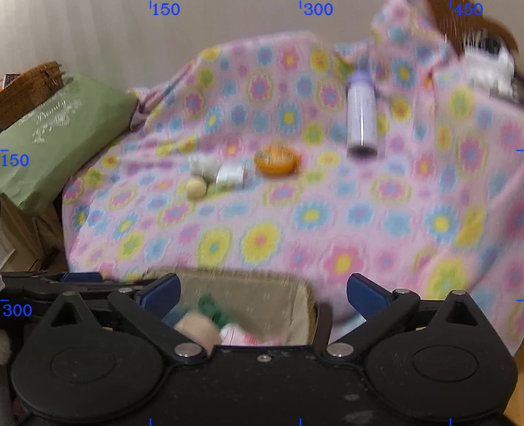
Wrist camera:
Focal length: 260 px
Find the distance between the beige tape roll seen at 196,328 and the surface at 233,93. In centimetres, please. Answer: 53.2 centimeters
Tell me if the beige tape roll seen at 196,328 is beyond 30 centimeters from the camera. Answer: no
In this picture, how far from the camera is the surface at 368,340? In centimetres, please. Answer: 5.9 centimeters
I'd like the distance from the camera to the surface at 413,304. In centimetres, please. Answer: 7.5 centimeters
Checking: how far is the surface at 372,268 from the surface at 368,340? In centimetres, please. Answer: 25.1 centimeters
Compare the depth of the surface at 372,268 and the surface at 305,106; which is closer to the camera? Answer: the surface at 372,268
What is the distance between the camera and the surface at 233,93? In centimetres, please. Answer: 58.1 centimeters
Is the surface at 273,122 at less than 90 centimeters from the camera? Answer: yes
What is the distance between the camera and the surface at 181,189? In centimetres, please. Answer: 51.3 centimeters
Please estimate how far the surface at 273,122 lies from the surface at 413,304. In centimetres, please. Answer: 55.2 centimeters
